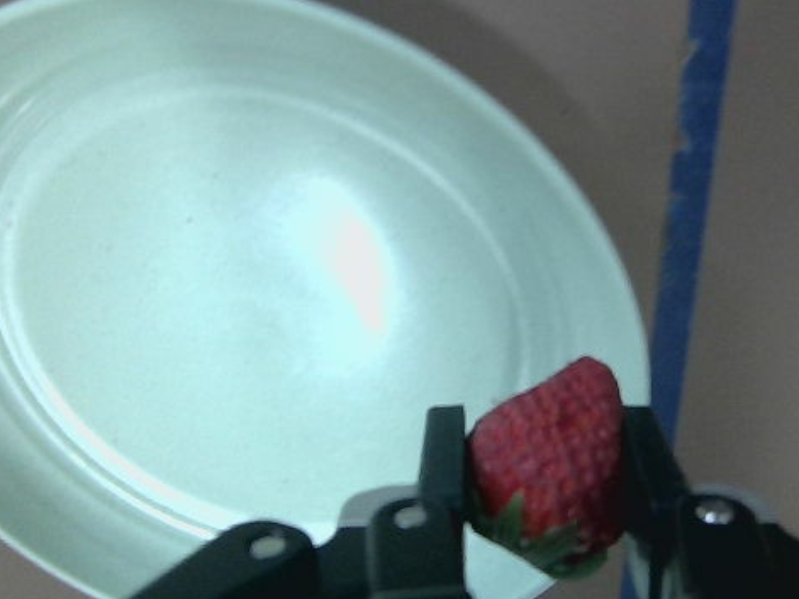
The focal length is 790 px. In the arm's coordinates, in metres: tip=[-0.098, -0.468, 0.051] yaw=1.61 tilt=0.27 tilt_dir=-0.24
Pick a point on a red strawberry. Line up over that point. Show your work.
Red strawberry: pixel (545, 452)
Spot straight below the gripper: (542, 456)
Gap right in the picture ≈ 0.001 m
Gap up in the picture ≈ 0.017 m
Picture right, in the arm's axes = (cos(yaw), sin(yaw)) = (cos(1.61), sin(1.61)) = (-0.039, 0.999)
Picture up, in the arm's axes = (-sin(yaw), cos(yaw)) = (-0.999, -0.039)
Move = gap right × picture right + gap up × picture up = 0.001 × (-0.039, 0.999) + 0.017 × (-0.999, -0.039) = (-0.017, 0.000) m
Target = tip + move = (-0.098, -0.468) + (-0.017, 0.000) = (-0.115, -0.468) m
Distance to move = √((-0.017)² + 0.000²) = 0.017 m
Lined up before moving (within 0.02 m)? 0.017 < 0.02, so yes
